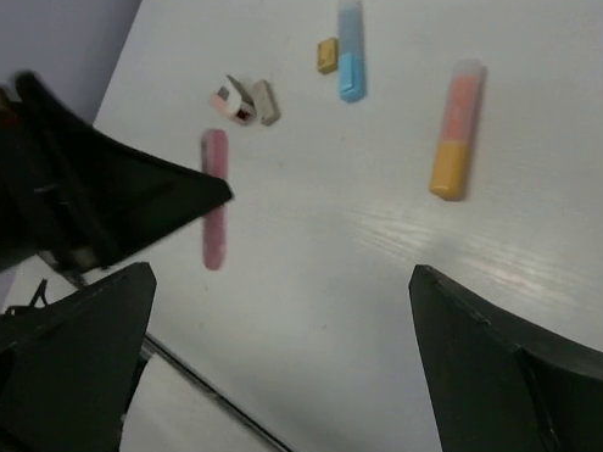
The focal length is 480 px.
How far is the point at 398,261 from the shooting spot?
400 millimetres

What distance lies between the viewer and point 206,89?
2.006 ft

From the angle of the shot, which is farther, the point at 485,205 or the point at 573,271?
the point at 485,205

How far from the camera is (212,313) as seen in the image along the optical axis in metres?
0.52

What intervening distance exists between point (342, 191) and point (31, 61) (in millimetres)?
583

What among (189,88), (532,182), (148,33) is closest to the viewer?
(532,182)

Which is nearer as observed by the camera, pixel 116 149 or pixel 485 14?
pixel 116 149

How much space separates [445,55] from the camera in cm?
41.5

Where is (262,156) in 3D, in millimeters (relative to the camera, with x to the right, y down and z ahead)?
(-43, -76, 524)

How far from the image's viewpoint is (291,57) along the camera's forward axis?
1.741ft

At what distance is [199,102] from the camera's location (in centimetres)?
61.5

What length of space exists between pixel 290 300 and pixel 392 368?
0.12 m

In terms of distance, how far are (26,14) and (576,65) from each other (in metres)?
0.75

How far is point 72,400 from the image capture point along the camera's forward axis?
3.89 inches

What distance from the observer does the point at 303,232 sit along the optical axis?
1.534 feet

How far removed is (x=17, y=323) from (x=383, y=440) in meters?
0.34

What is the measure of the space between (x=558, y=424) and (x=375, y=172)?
376 millimetres

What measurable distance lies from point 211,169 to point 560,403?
243 mm

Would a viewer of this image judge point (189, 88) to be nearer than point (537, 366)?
No

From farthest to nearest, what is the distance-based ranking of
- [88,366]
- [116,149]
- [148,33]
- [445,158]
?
[148,33]
[445,158]
[116,149]
[88,366]

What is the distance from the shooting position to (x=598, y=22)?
345mm

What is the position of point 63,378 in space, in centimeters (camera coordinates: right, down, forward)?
(-4.7, 3.0, 9.5)

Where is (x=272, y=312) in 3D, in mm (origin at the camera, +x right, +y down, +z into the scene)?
(-29, 84, 468)
